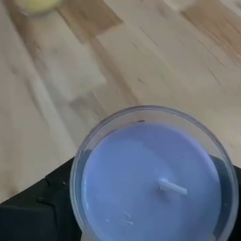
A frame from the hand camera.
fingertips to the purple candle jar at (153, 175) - 1.5 inches
